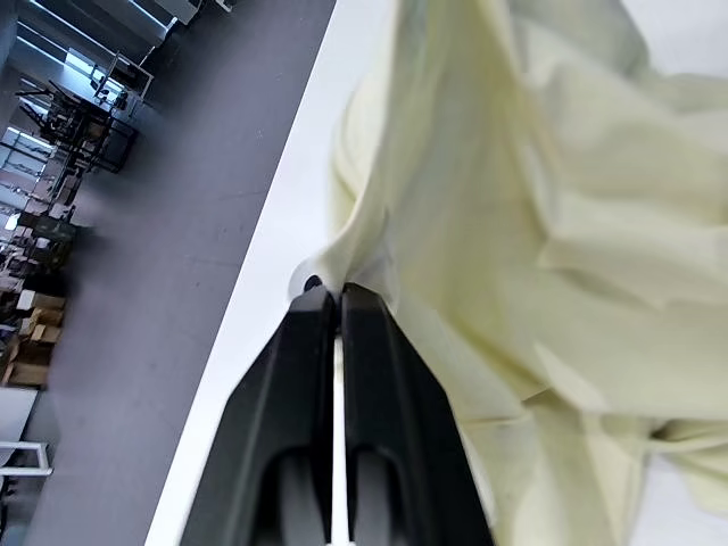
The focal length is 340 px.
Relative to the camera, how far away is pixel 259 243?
49.2 cm

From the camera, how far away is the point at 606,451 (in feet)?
0.536

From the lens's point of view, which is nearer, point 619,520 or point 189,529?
point 189,529

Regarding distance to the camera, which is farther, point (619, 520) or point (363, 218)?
point (619, 520)

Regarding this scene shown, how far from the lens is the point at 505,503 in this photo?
173 millimetres

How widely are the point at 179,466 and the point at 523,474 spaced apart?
465mm

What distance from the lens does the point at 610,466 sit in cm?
16.1

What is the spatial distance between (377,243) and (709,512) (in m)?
0.183

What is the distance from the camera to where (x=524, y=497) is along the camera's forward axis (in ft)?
0.562

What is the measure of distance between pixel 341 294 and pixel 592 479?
0.165 m

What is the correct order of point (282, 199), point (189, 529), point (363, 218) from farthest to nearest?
point (282, 199), point (363, 218), point (189, 529)

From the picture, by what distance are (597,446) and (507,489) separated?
1.89 inches

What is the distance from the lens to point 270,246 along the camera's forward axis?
0.470 metres

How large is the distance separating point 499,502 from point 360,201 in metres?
0.169

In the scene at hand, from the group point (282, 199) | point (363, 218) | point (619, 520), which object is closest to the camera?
point (363, 218)

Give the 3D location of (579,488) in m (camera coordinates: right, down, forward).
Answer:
(0.103, 0.096, 0.165)

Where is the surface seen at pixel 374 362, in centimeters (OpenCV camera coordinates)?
(0.2, 1.4, 6.4)

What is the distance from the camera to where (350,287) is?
0.275 feet

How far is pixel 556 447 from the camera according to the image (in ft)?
0.563

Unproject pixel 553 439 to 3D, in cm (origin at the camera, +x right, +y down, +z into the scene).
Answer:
(9.4, 7.6, 17.3)

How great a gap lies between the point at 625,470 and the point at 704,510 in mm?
31

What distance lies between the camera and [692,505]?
5.69 inches
